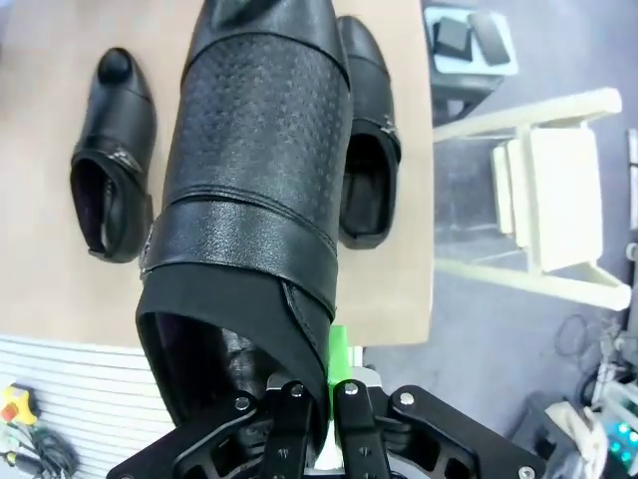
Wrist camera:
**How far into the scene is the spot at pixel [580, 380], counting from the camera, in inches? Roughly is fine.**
approximately 59 inches

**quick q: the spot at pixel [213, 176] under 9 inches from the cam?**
yes

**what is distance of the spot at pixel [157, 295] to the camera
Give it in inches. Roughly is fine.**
approximately 4 inches

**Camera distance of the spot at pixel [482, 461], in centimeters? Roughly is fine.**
approximately 7 centimeters

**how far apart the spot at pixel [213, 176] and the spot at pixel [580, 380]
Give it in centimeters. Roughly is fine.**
approximately 213 centimeters

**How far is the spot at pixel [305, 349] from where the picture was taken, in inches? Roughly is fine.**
approximately 4 inches

